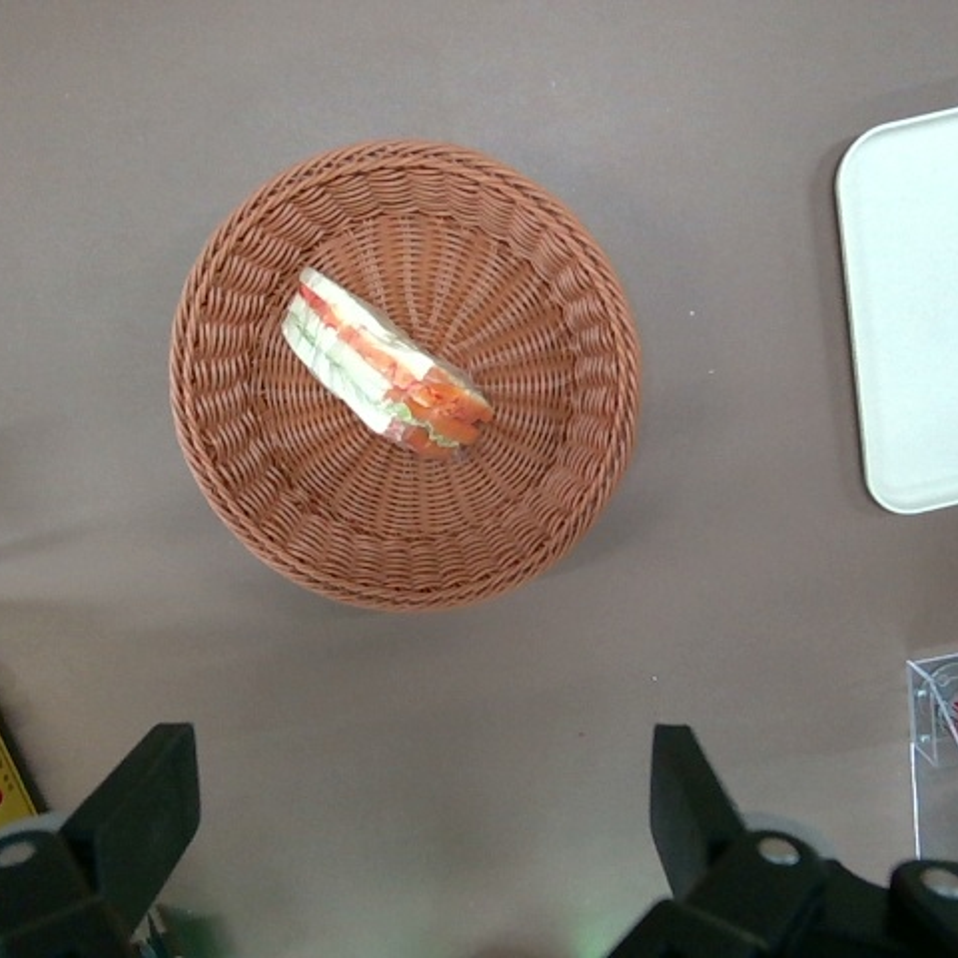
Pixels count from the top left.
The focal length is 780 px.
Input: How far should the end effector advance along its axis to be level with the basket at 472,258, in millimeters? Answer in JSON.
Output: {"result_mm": 369}
